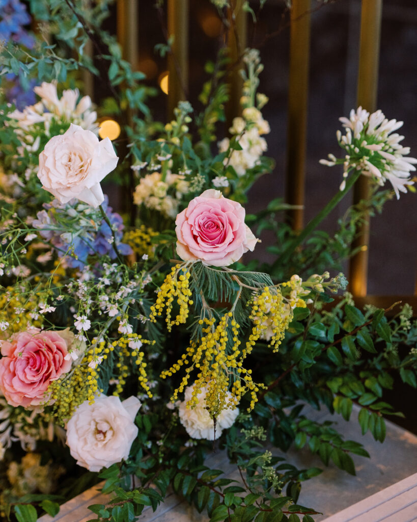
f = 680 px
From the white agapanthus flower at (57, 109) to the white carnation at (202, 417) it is 425 mm.
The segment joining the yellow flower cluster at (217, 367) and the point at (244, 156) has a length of 342 mm.
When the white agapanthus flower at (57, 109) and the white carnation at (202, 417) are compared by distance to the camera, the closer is the white carnation.
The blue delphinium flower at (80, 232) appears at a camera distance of 752 mm.
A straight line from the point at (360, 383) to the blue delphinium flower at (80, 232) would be 378 mm long.
